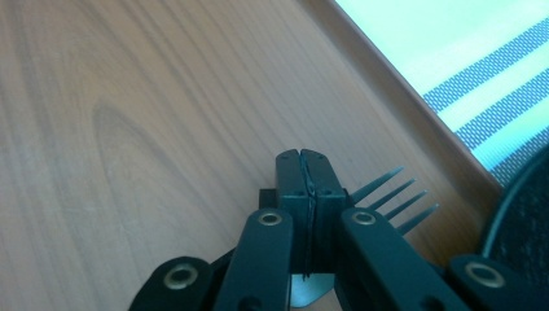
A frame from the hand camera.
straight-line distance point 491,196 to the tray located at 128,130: 15.6 cm
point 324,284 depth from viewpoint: 8.7 cm
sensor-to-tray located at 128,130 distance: 12.1 cm
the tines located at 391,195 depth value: 11.7 cm
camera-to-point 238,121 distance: 12.6 cm
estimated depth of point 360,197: 10.4 cm
